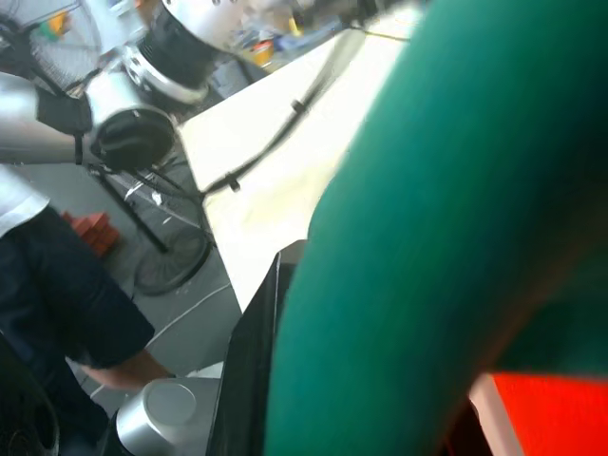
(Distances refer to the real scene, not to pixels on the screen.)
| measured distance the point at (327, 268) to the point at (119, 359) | 92.7 centimetres. |
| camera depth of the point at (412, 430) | 5.7 centimetres. |
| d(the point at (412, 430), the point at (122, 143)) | 30.7 centimetres. |
